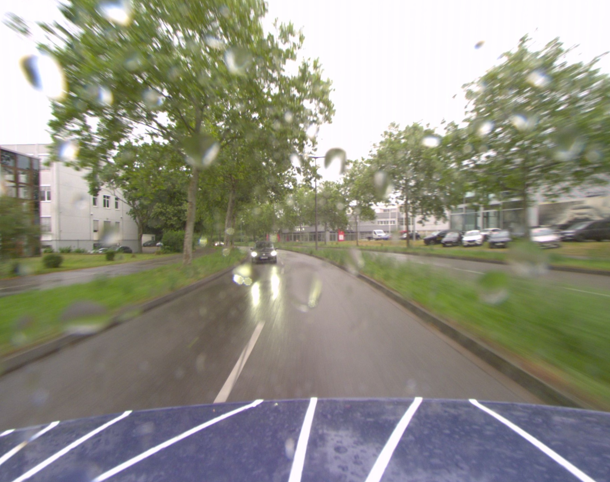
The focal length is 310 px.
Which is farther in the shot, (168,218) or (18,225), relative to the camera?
(168,218)

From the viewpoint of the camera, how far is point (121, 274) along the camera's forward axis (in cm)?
1578

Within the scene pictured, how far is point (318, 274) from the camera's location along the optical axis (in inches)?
581

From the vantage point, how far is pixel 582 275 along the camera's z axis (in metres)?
10.9

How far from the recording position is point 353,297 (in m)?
8.70

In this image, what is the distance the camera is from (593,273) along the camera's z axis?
10716mm

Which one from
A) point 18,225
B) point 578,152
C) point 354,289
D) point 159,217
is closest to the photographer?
point 354,289

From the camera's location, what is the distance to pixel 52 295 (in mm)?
9448

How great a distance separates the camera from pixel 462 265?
17.0 metres

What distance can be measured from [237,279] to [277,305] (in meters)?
6.22

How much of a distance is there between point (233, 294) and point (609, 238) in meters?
30.8

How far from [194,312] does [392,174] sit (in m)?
23.2

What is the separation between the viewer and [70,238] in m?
42.0

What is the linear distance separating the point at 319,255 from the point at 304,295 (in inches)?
689

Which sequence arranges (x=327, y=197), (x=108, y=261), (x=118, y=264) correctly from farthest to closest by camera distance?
1. (x=327, y=197)
2. (x=108, y=261)
3. (x=118, y=264)

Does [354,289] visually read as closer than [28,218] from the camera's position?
Yes

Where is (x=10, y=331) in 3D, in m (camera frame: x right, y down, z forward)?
(-5.25, 1.62, 5.71)

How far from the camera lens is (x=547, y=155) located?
1334cm

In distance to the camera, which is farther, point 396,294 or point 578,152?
point 578,152

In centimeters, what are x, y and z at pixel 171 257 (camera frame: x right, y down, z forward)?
(-1303, 162, 3090)

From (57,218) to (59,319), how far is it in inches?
1692

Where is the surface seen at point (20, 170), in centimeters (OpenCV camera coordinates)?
(-2372, -593, 2682)

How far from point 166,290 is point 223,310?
3155mm
